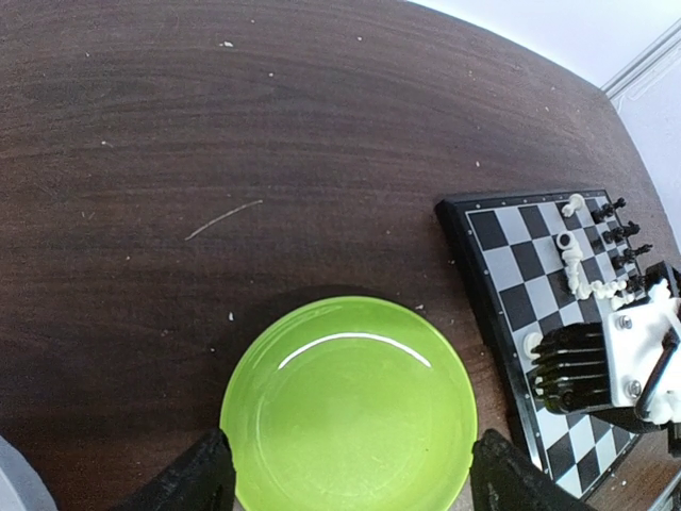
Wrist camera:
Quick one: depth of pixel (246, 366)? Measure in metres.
0.170 m

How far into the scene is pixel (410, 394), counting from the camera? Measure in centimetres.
20.8 cm

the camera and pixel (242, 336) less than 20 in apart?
yes

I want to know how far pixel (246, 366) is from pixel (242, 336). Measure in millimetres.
26 mm

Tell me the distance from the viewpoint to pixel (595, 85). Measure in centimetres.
57.0 cm

